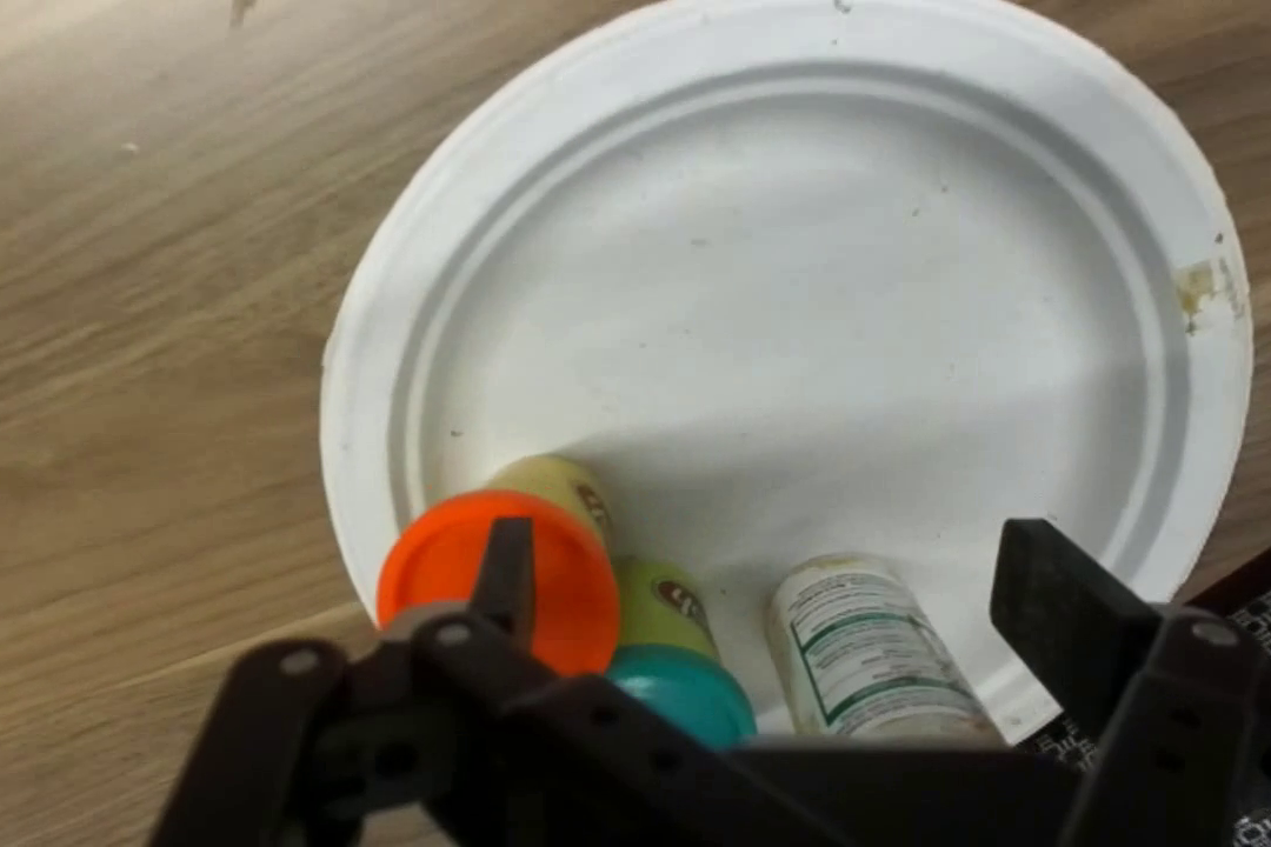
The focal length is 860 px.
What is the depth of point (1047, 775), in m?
0.092
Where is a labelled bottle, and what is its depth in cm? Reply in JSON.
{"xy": [870, 653], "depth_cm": 19.7}
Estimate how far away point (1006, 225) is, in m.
0.200
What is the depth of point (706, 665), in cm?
18.8
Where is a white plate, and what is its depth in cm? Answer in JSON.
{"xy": [813, 258], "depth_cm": 20.4}
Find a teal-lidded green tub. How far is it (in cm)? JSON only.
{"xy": [666, 611], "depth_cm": 20.8}
